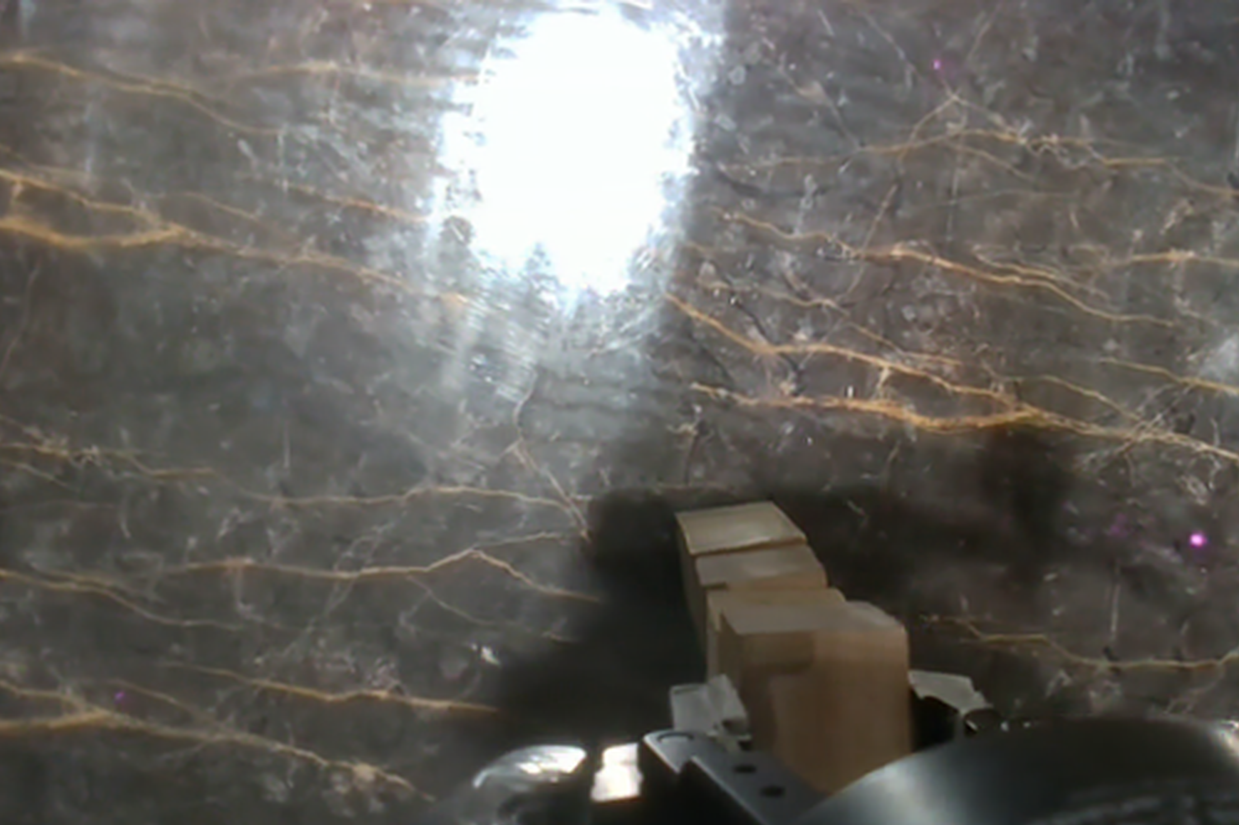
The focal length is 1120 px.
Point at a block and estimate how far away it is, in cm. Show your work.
Location: (814, 660)
Opposite edges: (742, 698), (908, 698)
Size in pixels = 908 - 742 = 166 px
Physical size ≈ 2.8 cm
Distance from the camera = focal length × physical size / size in pixels = 1120 × 2.8 / 166 = 18.9 cm
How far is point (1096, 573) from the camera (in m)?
0.34
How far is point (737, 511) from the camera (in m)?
0.32
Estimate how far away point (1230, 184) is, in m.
0.33
